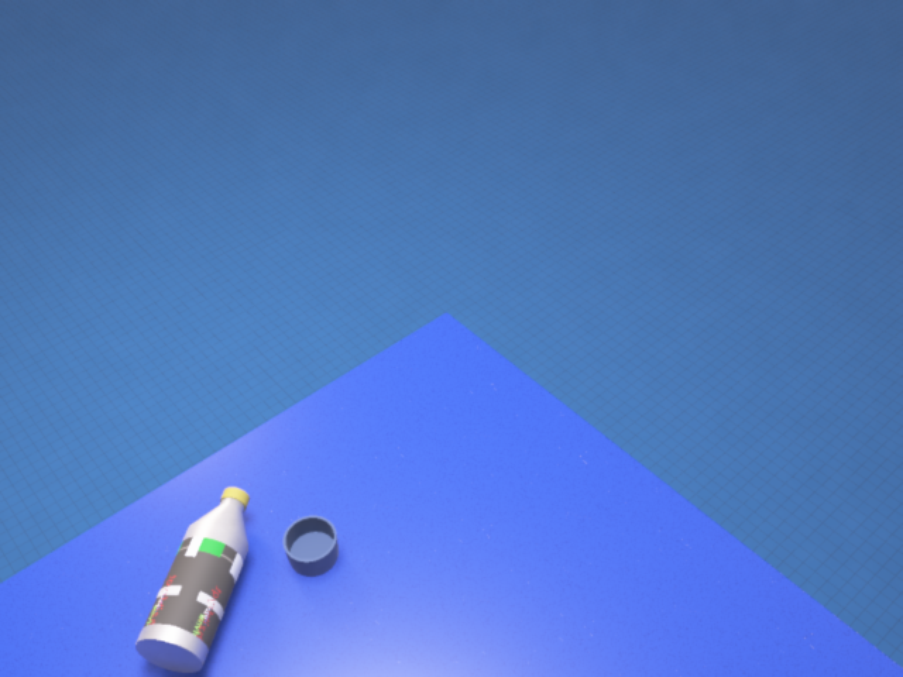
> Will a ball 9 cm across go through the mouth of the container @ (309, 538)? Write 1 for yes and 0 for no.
0
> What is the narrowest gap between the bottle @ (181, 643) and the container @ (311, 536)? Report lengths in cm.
4
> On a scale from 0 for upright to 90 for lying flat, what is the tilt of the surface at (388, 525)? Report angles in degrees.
90
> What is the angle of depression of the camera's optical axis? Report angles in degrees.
45
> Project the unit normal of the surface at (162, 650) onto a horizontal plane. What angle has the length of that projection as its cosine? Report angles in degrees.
0
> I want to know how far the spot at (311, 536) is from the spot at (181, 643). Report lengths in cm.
19
